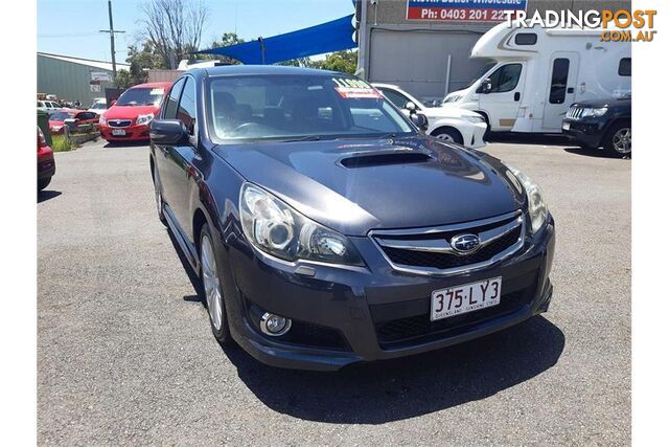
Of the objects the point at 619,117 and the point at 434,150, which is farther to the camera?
the point at 619,117

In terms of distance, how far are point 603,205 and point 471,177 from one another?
4.32 meters

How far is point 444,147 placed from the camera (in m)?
3.28

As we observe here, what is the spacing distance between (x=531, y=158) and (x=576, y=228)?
5.61 m

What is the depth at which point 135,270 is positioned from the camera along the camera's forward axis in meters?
4.02

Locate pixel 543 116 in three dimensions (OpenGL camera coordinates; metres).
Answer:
(5.60, 2.86, -12.80)

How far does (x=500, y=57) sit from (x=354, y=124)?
10.8 m

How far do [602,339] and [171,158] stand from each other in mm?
3264

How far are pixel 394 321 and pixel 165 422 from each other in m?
1.15

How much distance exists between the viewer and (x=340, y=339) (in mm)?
2201

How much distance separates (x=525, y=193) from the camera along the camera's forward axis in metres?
2.70

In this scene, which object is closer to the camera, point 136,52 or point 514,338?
point 514,338

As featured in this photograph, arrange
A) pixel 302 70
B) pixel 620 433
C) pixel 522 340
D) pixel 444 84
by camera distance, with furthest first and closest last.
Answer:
pixel 444 84 > pixel 302 70 > pixel 522 340 > pixel 620 433

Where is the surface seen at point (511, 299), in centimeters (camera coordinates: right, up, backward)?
(93, -40, -250)

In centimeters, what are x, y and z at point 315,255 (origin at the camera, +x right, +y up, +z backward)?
(-9, -15, -214)

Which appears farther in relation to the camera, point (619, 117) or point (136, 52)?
point (136, 52)

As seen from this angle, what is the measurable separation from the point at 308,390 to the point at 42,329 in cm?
186

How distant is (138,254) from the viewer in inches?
173

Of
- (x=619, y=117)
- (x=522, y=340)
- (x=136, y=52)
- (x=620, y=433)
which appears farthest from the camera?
(x=136, y=52)

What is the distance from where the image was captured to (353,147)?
302 cm

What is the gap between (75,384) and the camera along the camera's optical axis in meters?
2.48

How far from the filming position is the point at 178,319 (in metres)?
3.15

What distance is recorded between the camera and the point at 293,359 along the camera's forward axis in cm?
221
